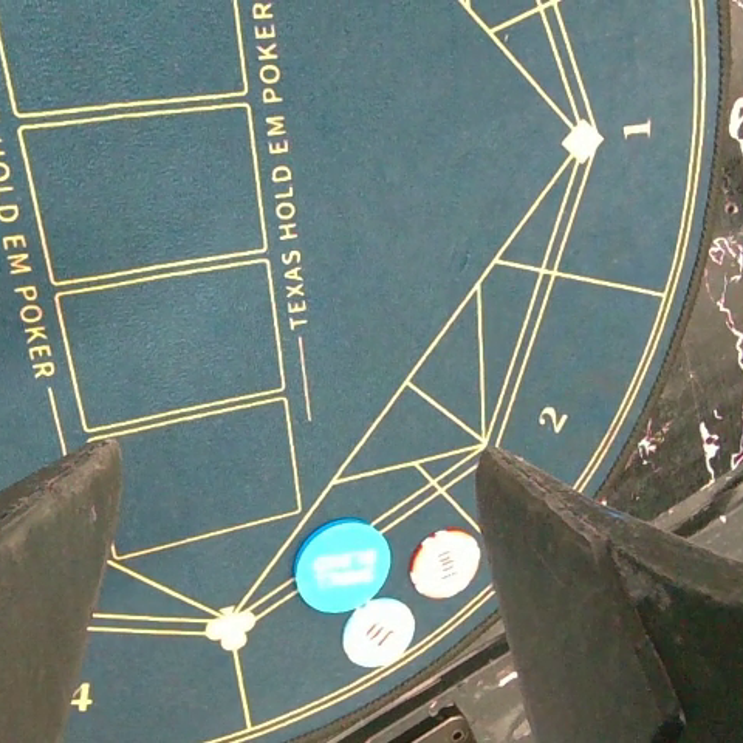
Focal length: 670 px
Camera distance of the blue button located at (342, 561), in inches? 13.1
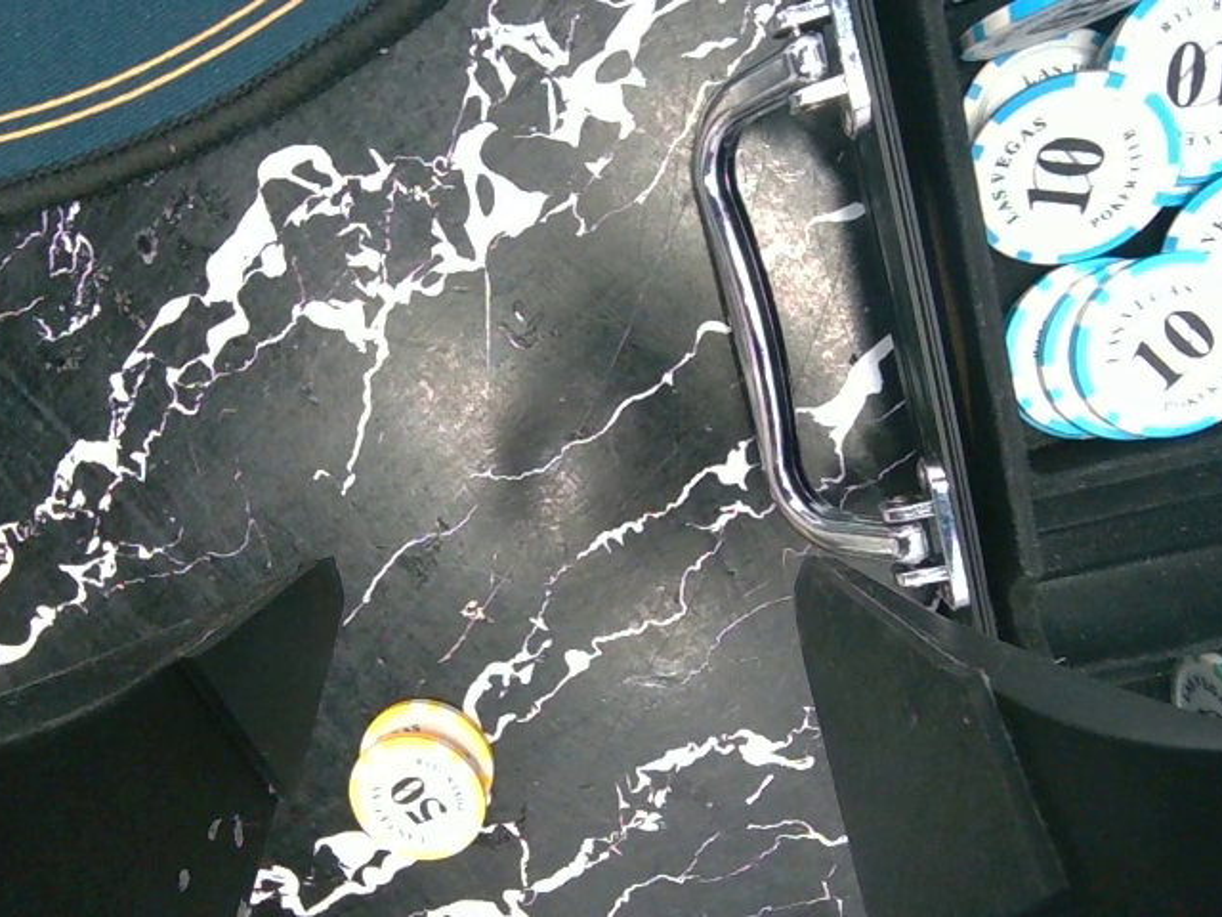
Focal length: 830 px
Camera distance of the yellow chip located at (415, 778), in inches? 9.3
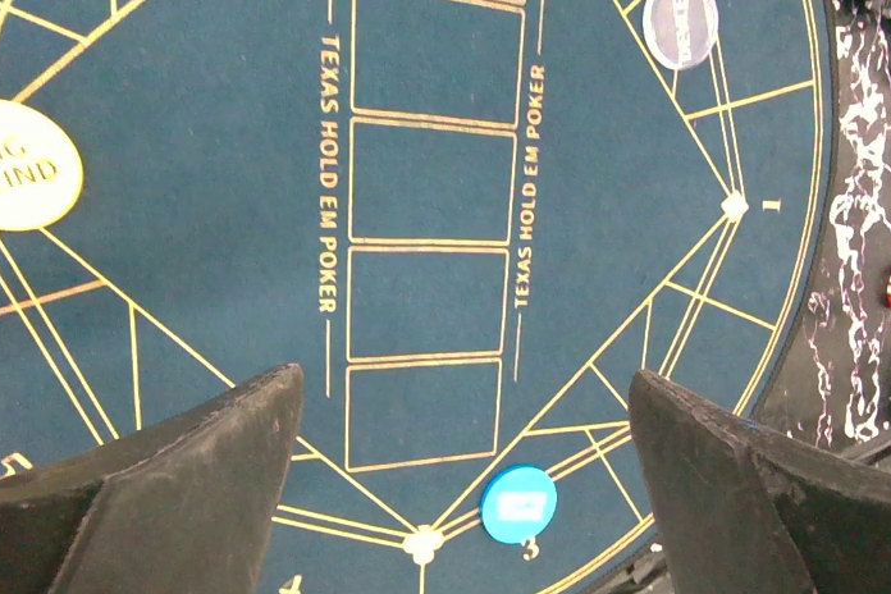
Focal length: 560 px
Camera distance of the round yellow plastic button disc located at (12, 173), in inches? 8.7
